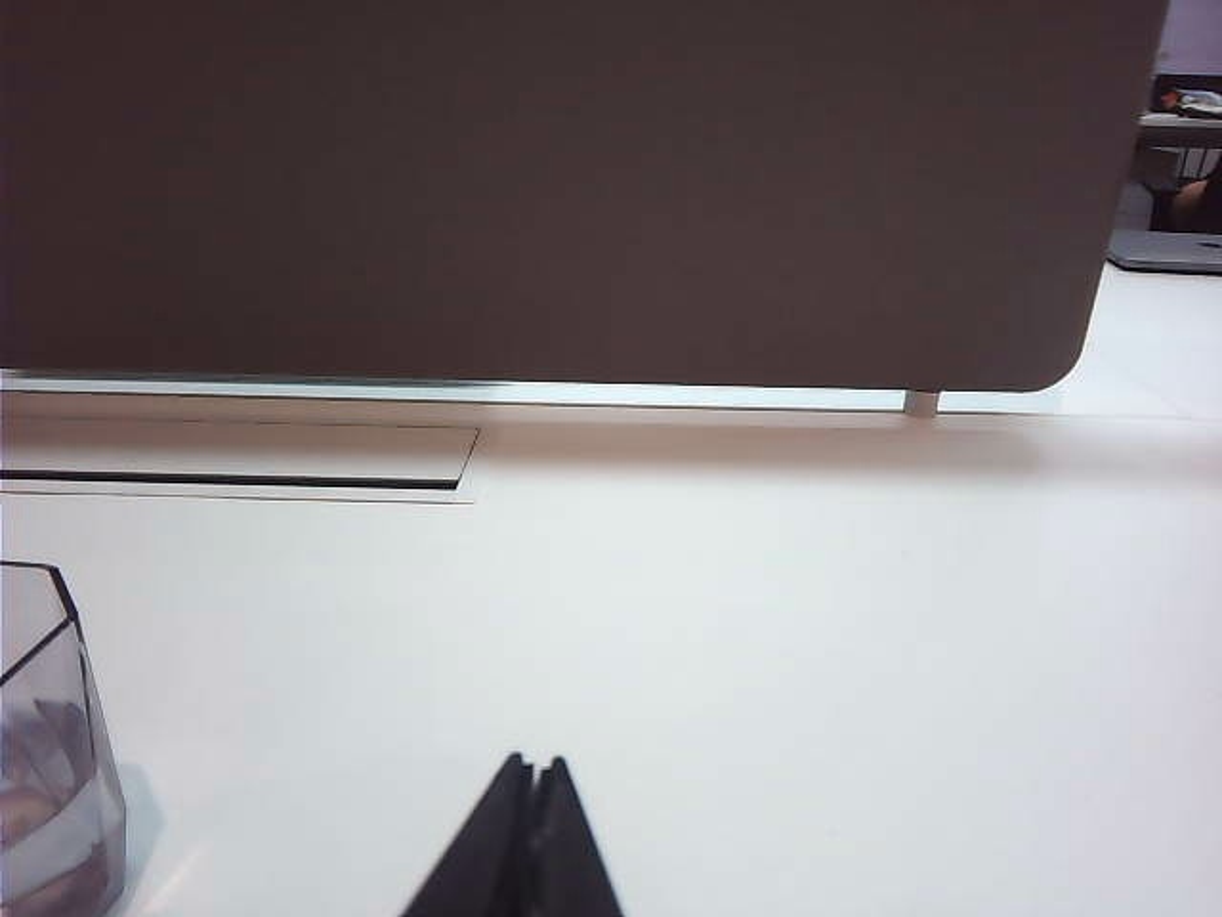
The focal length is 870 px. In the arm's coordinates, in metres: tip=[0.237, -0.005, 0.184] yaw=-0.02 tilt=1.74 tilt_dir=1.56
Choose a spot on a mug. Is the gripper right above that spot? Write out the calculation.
Mug: at (56, 755)
Where the gripper would land: below the image
Gap right in the image ~ -0.141 m
Gap up in the image ~ 0.107 m
Image right, in the arm's axes = (cos(yaw), sin(yaw)) = (cos(-0.02), sin(-0.02)) = (1.000, -0.020)
Image up, in the arm's axes = (-sin(yaw), cos(yaw)) = (0.020, 1.000)
Move = gap right * image right + gap up * image up = -0.141 * (1.000, -0.020) + 0.107 * (0.020, 1.000) = (-0.139, 0.110) m
Goal = tip + move = (0.237, -0.005) + (-0.139, 0.110) = (0.098, 0.105) m
Length of the move = sqrt((-0.139)**2 + 0.110**2) = 0.177 m
Lined up (within 0.02 m)? 0.177 >= 0.02, so no
